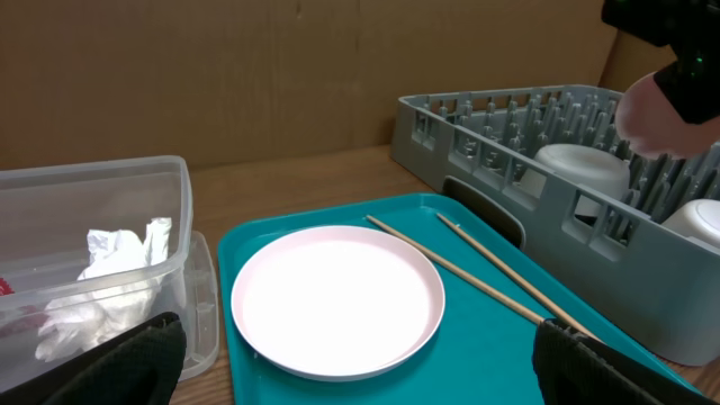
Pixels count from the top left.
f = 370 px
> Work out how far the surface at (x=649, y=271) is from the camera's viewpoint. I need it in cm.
30.0 cm
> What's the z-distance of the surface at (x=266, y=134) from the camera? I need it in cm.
59.9 cm
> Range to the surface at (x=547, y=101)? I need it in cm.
76.9 cm
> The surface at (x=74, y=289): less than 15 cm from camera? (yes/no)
no
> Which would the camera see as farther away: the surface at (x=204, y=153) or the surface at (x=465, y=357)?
the surface at (x=204, y=153)
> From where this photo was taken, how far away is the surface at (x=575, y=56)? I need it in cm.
81.8 cm
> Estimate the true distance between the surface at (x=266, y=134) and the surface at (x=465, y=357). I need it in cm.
45.6 cm
